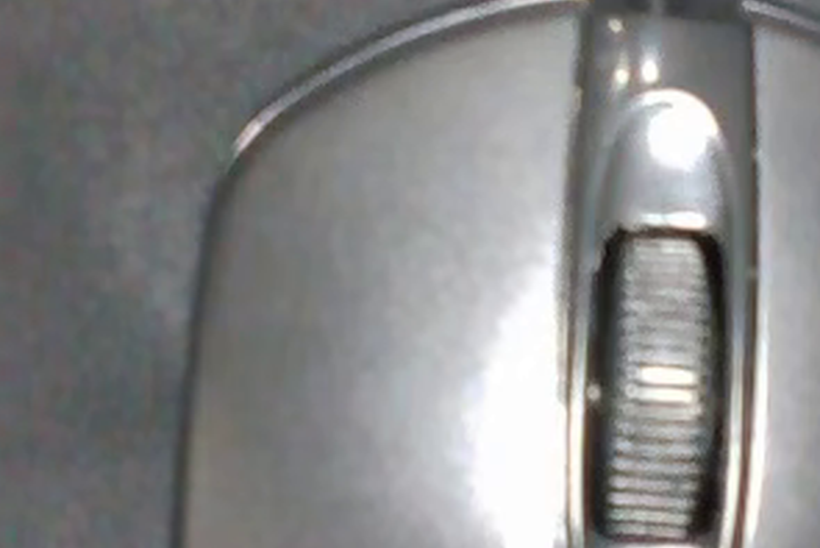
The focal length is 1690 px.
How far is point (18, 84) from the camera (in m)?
0.123
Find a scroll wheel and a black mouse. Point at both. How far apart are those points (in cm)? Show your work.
Scroll wheel: pixel (657, 296), depth ≈ 10.4 cm
Black mouse: pixel (635, 532), depth ≈ 10.3 cm
Offset across the image ≈ 1.4 cm
Depth offset = 10.4 - 10.3 = 0.1 cm
Straight-line distance = √(offset across the image² + depth offset²) = √(1.4² + 0.1²) = 1.4 cm
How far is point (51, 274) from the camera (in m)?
0.126
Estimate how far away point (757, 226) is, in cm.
10.4
